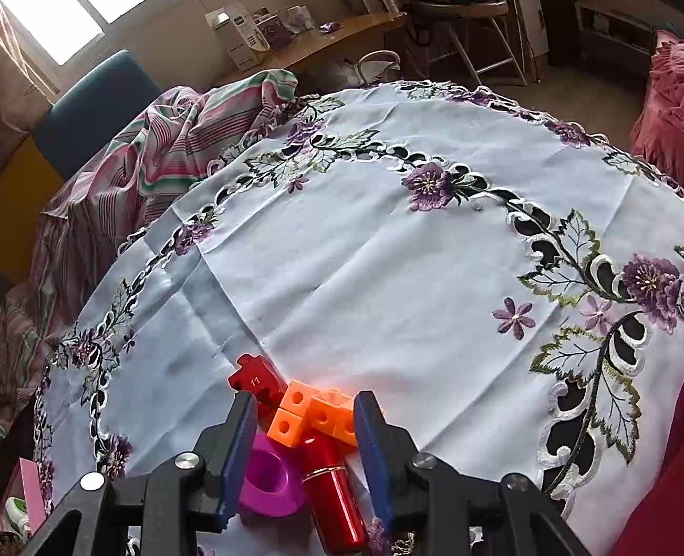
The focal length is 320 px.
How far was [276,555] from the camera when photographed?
0.138 metres

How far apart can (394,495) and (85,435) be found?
1.242 feet

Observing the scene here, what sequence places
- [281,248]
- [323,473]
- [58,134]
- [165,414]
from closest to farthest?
[323,473] < [165,414] < [281,248] < [58,134]

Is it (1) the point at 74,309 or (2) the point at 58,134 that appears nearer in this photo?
(1) the point at 74,309

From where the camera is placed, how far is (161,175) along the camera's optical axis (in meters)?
0.432

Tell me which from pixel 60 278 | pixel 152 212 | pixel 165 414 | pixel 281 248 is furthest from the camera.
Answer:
pixel 60 278

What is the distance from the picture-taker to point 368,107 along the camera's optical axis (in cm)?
40.1

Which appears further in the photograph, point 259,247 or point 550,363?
point 259,247

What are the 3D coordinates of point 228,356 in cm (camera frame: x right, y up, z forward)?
(-9.3, -6.4, 24.7)

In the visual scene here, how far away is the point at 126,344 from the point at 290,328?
22.1 cm

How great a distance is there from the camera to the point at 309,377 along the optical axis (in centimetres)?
21.2

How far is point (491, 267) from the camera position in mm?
212

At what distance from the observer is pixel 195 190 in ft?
1.369

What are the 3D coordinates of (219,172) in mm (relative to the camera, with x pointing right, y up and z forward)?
(-167, 153, 416)

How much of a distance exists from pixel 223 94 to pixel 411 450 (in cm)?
56.1

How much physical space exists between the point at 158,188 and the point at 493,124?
0.470m

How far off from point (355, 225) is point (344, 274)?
52mm

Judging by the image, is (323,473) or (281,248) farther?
(281,248)

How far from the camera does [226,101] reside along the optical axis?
44.3 cm

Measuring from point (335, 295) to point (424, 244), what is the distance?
0.079 meters

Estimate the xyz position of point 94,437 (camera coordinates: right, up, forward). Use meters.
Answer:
(-0.269, -0.170, 0.243)

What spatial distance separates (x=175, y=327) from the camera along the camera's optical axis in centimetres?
28.9

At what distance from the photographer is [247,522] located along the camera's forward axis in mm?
156
